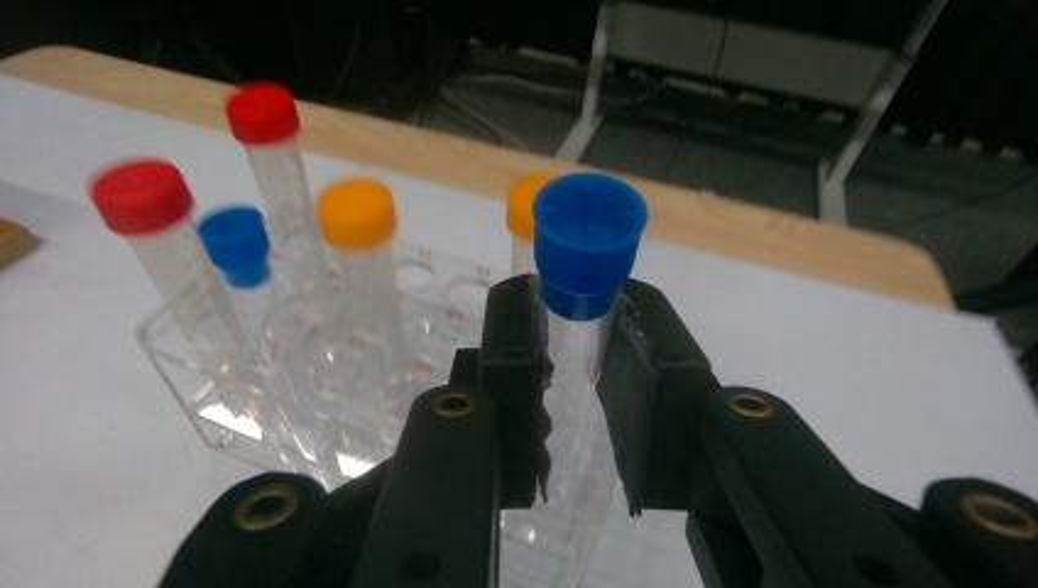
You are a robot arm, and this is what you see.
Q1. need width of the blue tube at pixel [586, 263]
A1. 1.2cm

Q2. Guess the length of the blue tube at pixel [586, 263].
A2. 2.0cm

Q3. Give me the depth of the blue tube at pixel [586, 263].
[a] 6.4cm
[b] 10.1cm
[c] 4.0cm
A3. [a] 6.4cm

